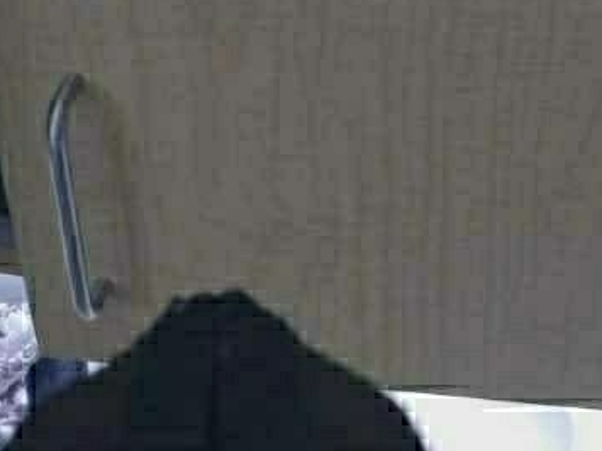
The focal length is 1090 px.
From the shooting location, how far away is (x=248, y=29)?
35.7 centimetres

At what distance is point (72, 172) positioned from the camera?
40.6 cm

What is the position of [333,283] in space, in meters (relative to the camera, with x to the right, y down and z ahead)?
(0.012, 0.023, 0.418)

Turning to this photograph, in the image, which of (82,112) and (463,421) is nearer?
(82,112)

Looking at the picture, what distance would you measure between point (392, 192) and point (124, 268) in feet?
0.405

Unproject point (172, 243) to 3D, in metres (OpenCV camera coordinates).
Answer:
(-0.051, 0.007, 0.427)

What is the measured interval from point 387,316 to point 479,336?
36mm

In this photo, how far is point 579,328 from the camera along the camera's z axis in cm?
41.1

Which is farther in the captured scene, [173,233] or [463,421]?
[463,421]

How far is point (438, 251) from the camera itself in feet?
1.312

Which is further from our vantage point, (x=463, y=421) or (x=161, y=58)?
(x=463, y=421)

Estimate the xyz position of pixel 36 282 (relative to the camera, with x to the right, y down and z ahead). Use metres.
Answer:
(-0.112, 0.024, 0.459)

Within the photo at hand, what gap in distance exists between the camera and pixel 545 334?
1.365ft

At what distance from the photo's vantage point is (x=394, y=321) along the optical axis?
42.5 centimetres

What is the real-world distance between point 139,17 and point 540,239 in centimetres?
15.8

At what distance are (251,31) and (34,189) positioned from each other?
12.3 cm

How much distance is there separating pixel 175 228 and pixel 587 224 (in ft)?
0.498

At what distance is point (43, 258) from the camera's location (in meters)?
0.451

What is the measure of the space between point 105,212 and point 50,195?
0.023 m

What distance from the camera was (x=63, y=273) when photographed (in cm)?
45.2

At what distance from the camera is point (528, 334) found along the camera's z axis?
41.7cm
